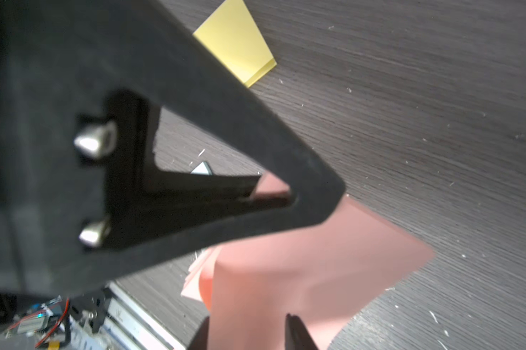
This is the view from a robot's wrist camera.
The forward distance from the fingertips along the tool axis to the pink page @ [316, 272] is 0.9 cm.
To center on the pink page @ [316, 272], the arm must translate right.
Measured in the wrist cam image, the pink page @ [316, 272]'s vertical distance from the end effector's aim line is 1.9 cm up.
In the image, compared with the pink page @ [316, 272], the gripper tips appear lower.
